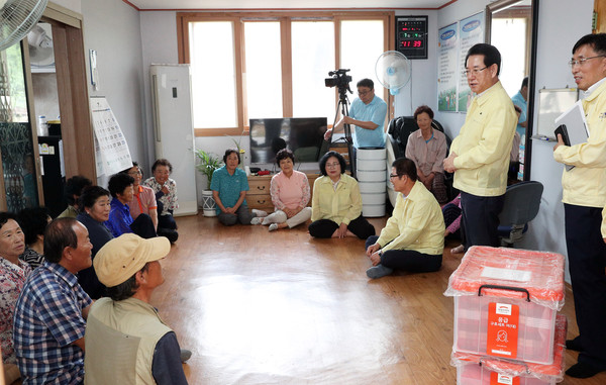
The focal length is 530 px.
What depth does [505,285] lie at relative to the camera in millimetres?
2041

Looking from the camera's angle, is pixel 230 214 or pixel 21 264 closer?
pixel 21 264

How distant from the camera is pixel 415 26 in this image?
22.4ft

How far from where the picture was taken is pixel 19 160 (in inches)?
140

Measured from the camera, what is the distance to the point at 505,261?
230cm

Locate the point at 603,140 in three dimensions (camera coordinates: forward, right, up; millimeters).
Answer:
(2223, 1253, 215)

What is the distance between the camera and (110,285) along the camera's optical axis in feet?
5.05

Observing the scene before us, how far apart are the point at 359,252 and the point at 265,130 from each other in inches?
97.1

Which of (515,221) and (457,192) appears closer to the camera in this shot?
(515,221)

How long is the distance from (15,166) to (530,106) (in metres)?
3.81

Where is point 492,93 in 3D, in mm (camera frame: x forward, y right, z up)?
(2785, 989, 517)

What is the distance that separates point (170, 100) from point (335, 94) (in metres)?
2.12

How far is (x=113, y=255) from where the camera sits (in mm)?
1544

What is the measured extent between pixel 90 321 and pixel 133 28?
17.9 feet

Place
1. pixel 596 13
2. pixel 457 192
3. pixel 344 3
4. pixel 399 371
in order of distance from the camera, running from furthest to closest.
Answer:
pixel 344 3, pixel 457 192, pixel 596 13, pixel 399 371

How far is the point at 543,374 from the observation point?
203cm

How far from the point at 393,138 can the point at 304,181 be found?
4.17ft

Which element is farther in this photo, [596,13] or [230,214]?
[230,214]

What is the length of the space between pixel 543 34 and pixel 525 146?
0.87m

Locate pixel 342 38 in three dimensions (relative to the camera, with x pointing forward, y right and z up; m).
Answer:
(6.89, 0.52, 1.98)

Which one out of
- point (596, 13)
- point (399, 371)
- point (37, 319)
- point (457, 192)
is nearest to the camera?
point (37, 319)

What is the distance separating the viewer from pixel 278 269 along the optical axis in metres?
4.29

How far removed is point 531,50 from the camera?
13.8 ft
